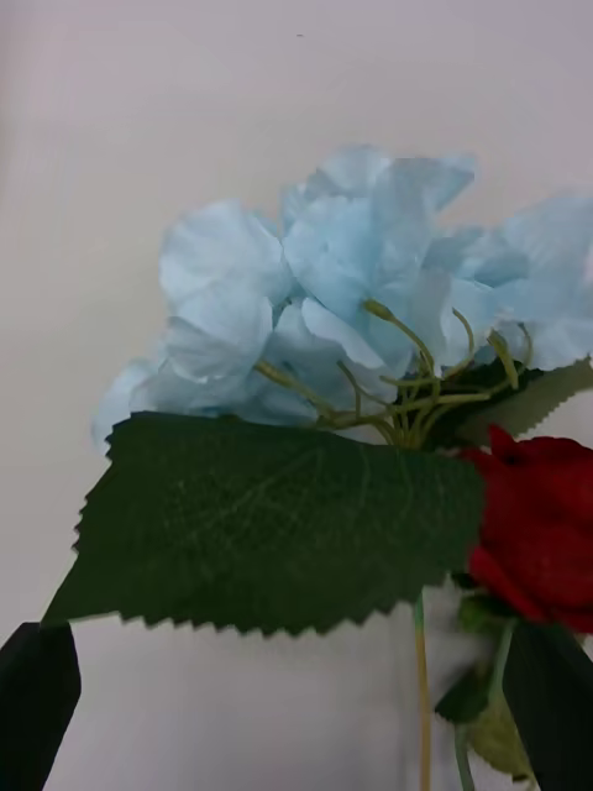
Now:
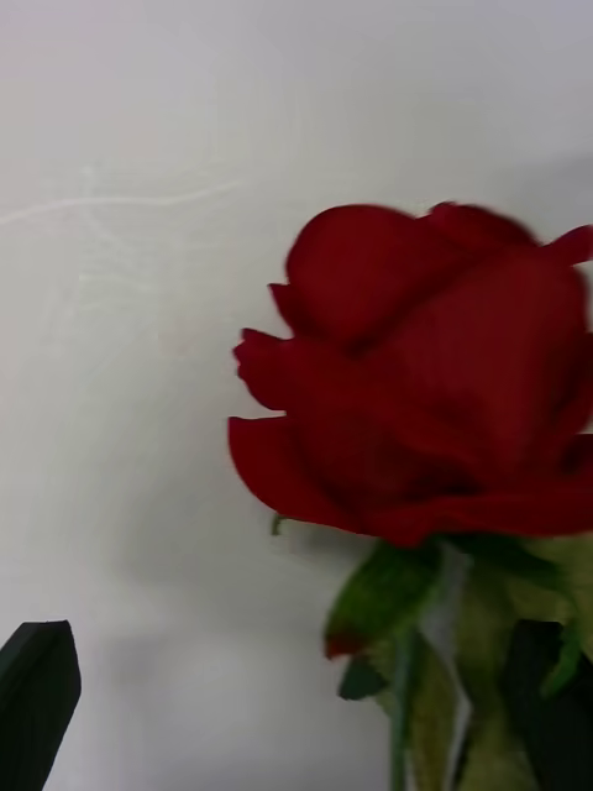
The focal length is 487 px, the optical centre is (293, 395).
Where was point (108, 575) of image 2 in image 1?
[288, 651]
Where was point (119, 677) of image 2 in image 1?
[282, 719]
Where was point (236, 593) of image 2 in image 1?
[365, 676]
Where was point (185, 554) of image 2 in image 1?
[339, 645]
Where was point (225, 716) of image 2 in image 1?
[343, 754]
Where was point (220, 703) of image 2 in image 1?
[341, 746]
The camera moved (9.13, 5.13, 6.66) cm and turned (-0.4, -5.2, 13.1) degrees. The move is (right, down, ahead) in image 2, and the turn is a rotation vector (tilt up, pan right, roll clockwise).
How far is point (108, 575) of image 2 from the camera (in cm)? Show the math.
Same point in image 1: (288, 651)
Lens distortion: small
Without the rotation = (288, 651) rotated by (0.4, 5.2, -13.1) degrees = (390, 638)
Parallax in x = 390 − 108 = 282 px
Pixels from centre = 390 − 293 = 97 px
Depth = (focal length × move right − pixels from centre × move ahead) ÷ parallax = (487 × 9.13 − 97 × 6.66) ÷ 282 = (4446.31 − 646.02) ÷ 282 = 3800.29 ÷ 282 = 13.5 cm
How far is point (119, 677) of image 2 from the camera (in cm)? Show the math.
Same point in image 1: (282, 719)
Lens distortion: small
Without the rotation = (282, 719) rotated by (0.4, 5.2, -13.1) degrees = (400, 706)
Parallax in x = 400 − 119 = 281 px
Pixels from centre = 400 − 293 = 107 px
Depth = (focal length × move right − pixels from centre × move ahead) ÷ parallax = (487 × 9.13 − 107 × 6.66) ÷ 281 = (4446.31 − 712.62) ÷ 281 = 3733.69 ÷ 281 = 13.3 cm
